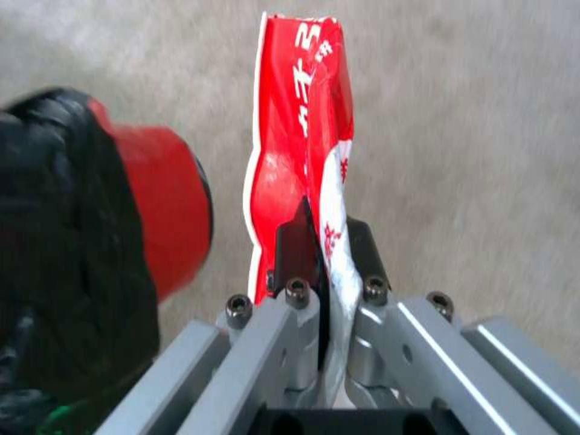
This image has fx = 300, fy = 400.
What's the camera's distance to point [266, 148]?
Around 14.6 centimetres
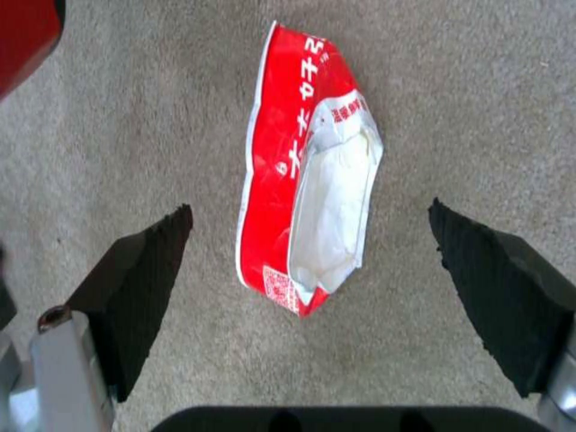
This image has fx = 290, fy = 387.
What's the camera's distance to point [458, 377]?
Around 21.0 centimetres
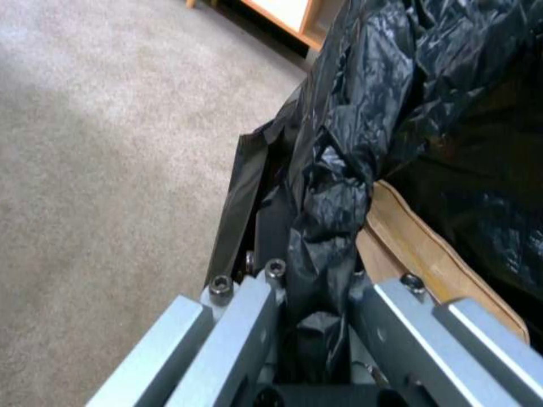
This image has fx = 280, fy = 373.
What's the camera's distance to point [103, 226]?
Around 50.3 centimetres
